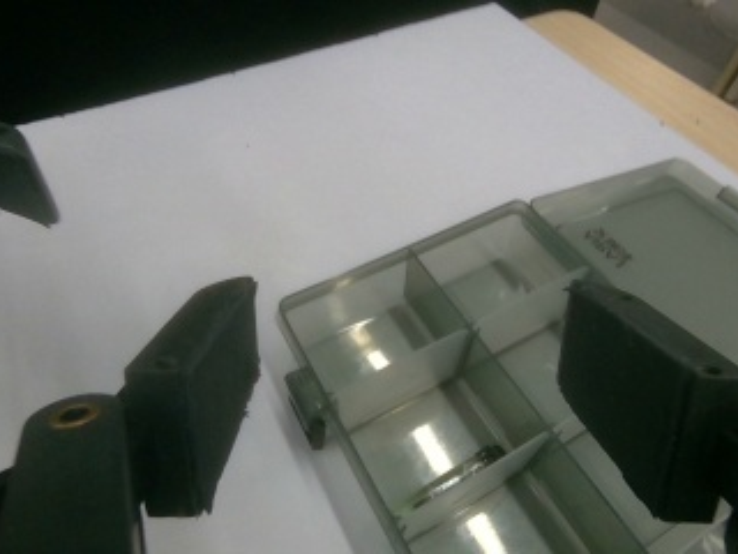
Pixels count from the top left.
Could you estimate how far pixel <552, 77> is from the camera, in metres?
The camera is 0.390 metres from pixel <552, 77>.
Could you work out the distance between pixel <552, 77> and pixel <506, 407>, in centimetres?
About 29.4 centimetres, straight-line.
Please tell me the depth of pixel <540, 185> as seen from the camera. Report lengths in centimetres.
Maybe 31.4 centimetres.
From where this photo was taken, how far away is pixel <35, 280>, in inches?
Close to 10.5 inches.
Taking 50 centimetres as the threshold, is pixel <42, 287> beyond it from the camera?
no
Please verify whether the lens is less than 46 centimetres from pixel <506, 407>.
yes
